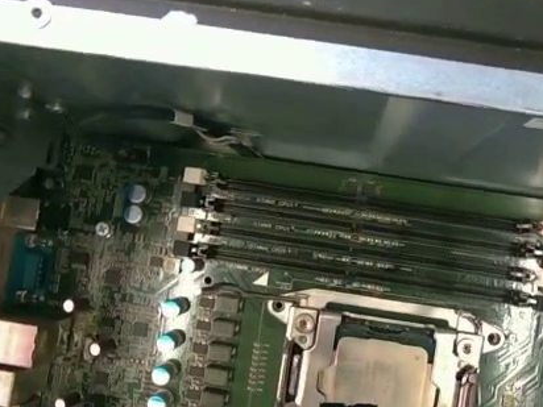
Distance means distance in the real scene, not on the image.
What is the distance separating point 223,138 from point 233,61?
0.13m

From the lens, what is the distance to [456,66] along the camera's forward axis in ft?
0.26

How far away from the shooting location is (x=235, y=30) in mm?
83

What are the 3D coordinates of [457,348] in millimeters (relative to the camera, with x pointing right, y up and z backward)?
(78, -61, -211)

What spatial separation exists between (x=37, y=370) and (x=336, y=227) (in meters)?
0.14

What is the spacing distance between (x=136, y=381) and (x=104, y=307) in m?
0.04

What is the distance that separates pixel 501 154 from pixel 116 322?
0.566ft

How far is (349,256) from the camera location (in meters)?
0.22

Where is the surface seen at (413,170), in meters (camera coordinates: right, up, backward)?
(0.056, 0.013, -0.205)

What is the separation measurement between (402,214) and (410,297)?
0.04 metres

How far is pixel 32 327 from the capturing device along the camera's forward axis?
208mm

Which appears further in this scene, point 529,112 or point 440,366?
point 440,366

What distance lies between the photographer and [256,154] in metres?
0.23

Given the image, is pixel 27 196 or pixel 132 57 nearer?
pixel 132 57

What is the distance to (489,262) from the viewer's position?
0.22 m

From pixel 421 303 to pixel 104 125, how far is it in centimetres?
15.1

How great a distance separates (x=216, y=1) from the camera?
83 millimetres

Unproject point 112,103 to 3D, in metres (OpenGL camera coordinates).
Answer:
(-0.053, 0.033, -0.180)

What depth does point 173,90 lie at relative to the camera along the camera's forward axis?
0.533 feet

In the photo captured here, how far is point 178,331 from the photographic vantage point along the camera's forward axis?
0.23 metres

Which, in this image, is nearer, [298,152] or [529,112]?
[529,112]
